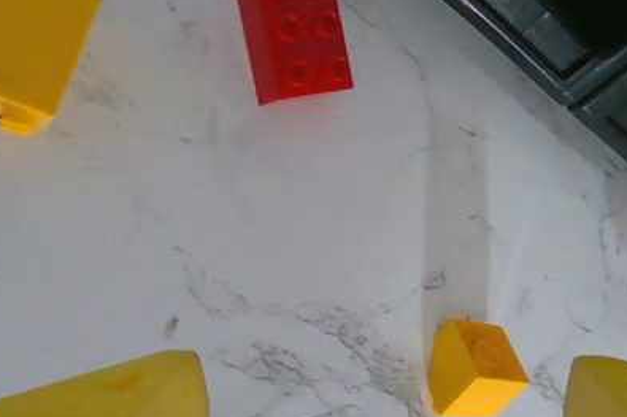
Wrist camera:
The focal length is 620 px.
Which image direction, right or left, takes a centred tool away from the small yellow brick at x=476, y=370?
left
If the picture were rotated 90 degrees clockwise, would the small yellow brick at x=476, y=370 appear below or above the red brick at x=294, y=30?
below
